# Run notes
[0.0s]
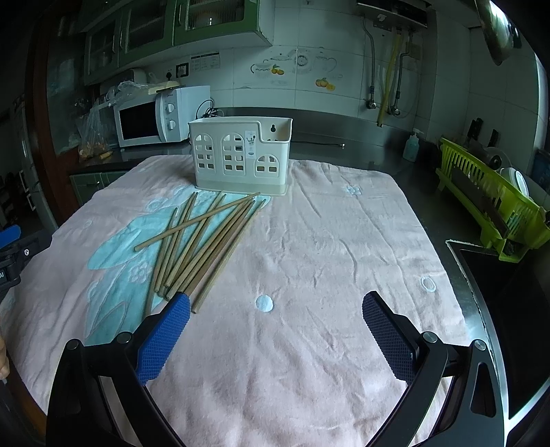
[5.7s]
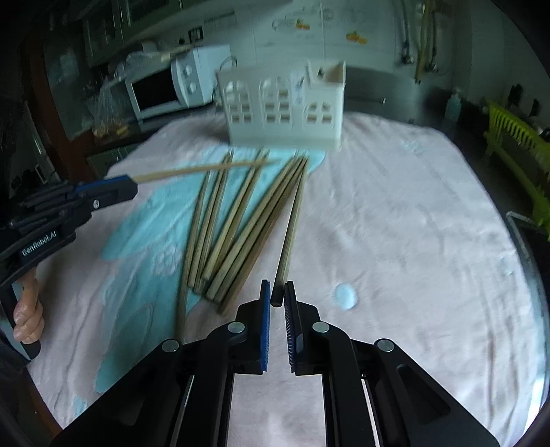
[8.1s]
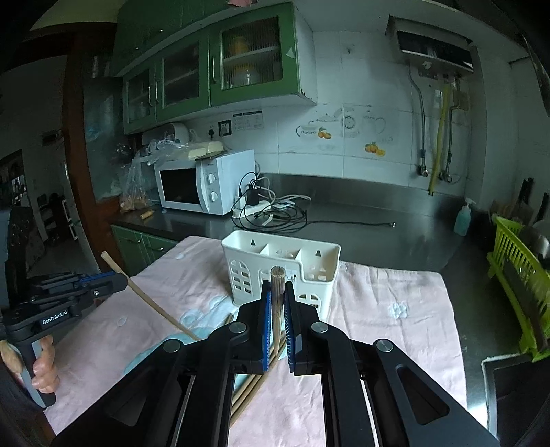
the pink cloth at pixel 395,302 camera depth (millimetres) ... 383
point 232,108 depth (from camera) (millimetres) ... 855
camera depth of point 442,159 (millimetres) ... 698
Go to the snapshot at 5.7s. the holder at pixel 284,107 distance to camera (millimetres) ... 269
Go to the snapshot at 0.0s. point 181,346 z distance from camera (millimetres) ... 173
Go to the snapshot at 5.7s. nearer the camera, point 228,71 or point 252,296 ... point 252,296
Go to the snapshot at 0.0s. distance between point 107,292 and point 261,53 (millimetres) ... 1148
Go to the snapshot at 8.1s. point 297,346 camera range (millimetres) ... 72
